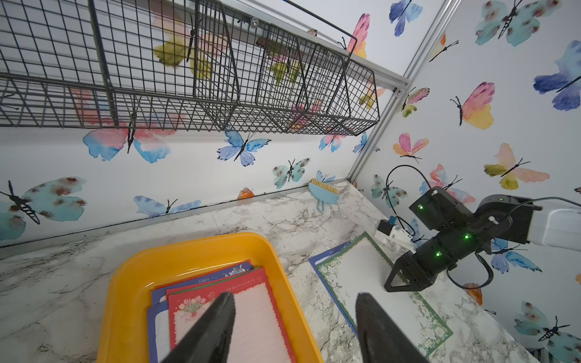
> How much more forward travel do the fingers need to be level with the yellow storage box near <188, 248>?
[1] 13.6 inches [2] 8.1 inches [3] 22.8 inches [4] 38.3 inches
2
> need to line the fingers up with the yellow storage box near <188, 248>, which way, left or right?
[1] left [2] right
1
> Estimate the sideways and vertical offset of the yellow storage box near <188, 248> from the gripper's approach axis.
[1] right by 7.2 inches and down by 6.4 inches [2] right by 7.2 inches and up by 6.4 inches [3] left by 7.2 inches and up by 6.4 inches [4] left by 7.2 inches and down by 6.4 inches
4
